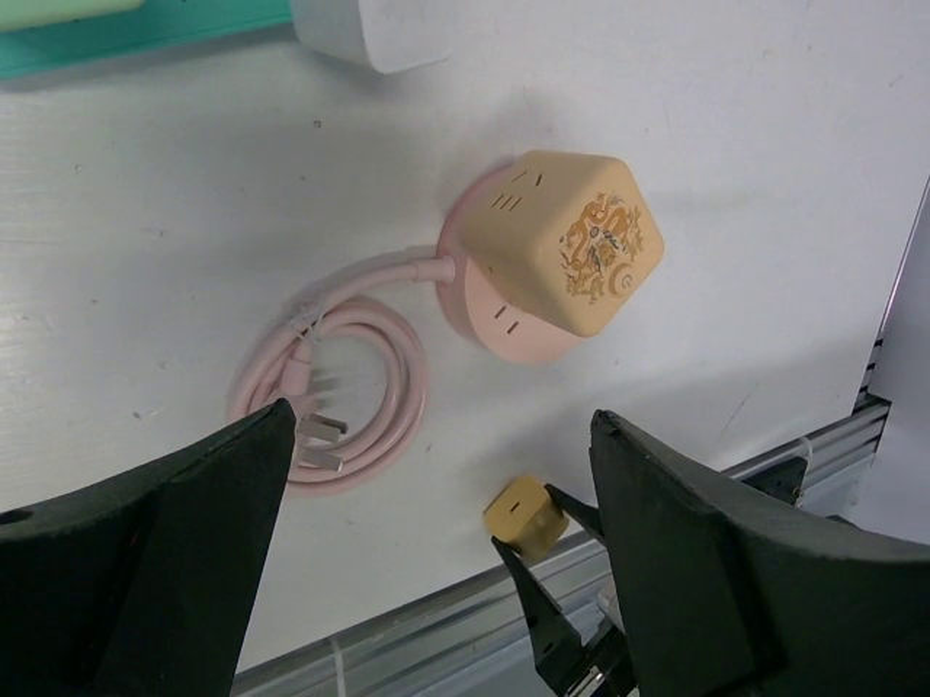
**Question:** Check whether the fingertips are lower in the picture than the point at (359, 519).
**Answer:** no

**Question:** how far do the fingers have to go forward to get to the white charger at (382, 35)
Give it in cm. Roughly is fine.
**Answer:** 9

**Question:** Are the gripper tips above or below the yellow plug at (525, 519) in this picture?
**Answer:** above

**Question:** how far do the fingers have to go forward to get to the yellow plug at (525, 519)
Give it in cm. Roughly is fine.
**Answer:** 6

